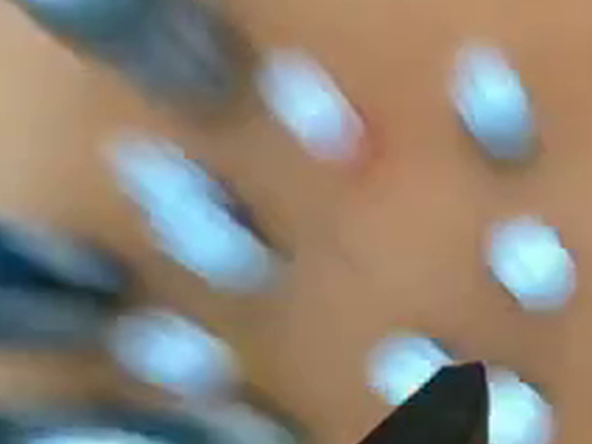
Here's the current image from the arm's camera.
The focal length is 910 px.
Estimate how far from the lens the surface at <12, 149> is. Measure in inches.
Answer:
10.9 in.
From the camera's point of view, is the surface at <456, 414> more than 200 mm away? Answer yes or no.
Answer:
No.
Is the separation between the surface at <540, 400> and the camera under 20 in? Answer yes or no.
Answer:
Yes.
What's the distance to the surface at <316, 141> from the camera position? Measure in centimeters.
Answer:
25.6 cm.
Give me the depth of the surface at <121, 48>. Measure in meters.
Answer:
0.234 m.
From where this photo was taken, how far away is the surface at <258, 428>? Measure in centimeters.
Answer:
24.7 cm.
